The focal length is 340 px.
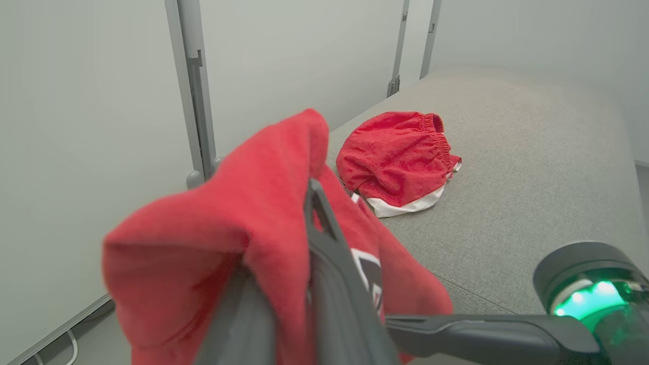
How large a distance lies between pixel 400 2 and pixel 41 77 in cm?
127.9

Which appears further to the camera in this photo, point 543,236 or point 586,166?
point 586,166

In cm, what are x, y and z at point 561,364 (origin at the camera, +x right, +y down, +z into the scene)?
(7.7, 6.0, 11.5)

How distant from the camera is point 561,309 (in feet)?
0.490

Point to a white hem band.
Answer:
[410, 206]

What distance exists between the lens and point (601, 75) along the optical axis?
114.9cm

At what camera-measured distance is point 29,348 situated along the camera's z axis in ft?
1.809

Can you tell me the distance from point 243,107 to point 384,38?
0.772 m

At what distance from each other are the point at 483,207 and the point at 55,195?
2.131 feet

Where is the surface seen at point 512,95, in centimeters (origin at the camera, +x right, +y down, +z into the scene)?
(47.4, -22.1, 86.4)

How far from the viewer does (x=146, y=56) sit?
568 mm

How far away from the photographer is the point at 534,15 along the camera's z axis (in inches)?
45.94

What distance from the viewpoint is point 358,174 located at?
0.483 metres

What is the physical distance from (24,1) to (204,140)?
405 millimetres

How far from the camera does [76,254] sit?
0.574m

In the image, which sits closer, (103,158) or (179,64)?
(103,158)

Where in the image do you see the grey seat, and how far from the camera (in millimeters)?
[536, 155], 591 millimeters

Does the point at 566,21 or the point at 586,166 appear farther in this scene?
the point at 566,21

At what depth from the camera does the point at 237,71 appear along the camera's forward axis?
0.759 meters
